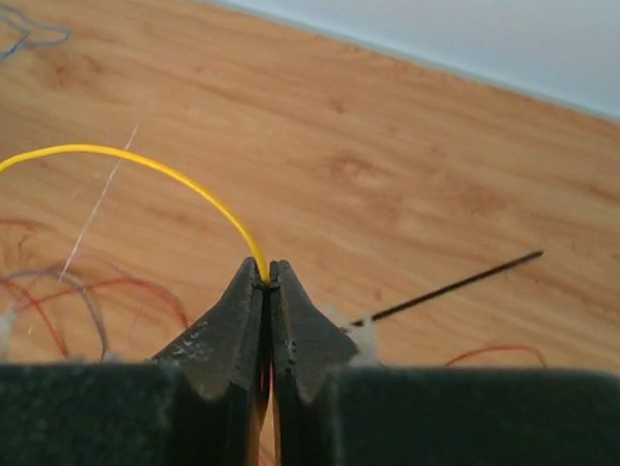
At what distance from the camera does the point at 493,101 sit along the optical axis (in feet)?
1.788

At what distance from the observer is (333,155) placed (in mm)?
504

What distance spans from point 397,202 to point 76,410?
46.1 cm

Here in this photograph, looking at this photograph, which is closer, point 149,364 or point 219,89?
point 149,364

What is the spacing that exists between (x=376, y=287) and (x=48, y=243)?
0.275 m

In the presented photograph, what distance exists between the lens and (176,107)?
0.522 m

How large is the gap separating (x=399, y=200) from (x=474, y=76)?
0.185 metres

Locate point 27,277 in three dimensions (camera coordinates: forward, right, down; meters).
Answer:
(0.429, -0.229, 0.036)

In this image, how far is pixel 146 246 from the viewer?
449 mm

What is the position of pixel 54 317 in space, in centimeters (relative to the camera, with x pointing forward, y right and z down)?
(41.5, -19.9, 6.6)

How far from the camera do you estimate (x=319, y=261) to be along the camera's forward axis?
452mm

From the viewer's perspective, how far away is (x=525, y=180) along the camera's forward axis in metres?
0.502

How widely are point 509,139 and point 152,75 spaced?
14.09 inches

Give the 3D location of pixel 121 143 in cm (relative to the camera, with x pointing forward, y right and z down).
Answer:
(49.8, -17.7, -8.4)

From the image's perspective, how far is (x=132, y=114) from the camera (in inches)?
20.28

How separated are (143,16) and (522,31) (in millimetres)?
396

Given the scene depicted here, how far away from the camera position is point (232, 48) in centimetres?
56.4

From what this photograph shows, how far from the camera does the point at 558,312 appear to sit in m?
0.442

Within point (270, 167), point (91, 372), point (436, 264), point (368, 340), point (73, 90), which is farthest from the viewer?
point (73, 90)

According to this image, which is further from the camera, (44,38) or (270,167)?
(44,38)

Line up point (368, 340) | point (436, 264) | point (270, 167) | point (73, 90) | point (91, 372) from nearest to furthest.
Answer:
point (91, 372) < point (368, 340) < point (436, 264) < point (270, 167) < point (73, 90)

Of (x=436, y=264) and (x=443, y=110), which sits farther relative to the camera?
(x=443, y=110)

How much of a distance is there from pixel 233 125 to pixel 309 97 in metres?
0.082
